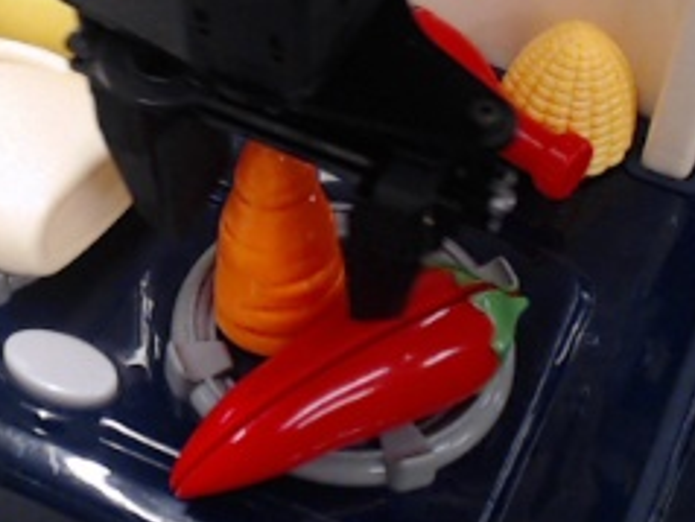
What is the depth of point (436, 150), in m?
0.344
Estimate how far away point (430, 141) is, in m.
0.346
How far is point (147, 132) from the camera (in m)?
0.376
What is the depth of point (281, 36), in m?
0.330
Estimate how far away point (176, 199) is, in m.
0.402
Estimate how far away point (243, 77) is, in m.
0.346
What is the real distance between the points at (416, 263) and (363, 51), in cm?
4.5
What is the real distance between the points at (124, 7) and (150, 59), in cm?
1.6
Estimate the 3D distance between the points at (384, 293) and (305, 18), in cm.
7.5
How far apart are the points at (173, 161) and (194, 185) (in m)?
0.017
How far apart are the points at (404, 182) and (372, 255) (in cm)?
2.3
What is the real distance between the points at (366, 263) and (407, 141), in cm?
3.2
